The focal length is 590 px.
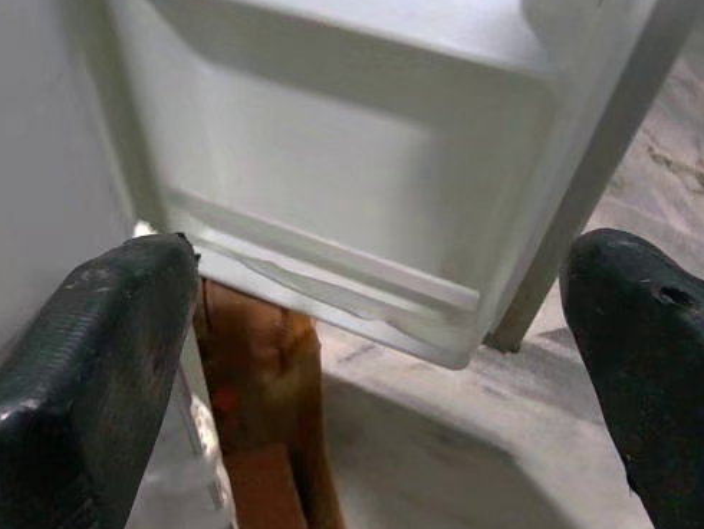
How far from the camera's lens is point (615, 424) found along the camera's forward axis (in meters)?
0.09

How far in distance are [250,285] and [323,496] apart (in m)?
0.33

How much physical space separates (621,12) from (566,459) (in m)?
0.67

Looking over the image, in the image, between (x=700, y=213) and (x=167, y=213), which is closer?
(x=167, y=213)

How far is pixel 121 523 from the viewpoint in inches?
3.07

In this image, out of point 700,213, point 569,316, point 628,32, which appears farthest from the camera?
point 700,213

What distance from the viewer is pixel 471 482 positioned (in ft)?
2.72

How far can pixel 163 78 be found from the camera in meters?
0.49

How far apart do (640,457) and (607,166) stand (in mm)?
421

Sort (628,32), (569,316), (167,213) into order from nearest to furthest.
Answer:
(569,316) → (628,32) → (167,213)

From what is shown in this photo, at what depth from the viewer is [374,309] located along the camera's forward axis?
1.942 feet

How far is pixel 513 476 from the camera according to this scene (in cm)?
83.7

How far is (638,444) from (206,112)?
1.746 ft

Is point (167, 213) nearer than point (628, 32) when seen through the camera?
No

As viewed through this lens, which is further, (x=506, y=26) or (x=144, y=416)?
(x=506, y=26)

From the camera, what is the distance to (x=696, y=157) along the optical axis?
1.31 m

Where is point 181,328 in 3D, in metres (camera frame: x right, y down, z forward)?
(-0.029, 0.011, 0.099)

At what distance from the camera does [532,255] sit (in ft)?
1.73

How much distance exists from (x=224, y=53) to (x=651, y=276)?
18.60 inches

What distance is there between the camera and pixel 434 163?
0.50m

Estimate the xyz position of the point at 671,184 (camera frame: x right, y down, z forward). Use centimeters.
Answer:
(67.6, -16.9, 123.9)

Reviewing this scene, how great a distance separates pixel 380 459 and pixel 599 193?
515 millimetres

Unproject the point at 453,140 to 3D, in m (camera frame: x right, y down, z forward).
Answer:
(0.082, -0.100, 0.470)
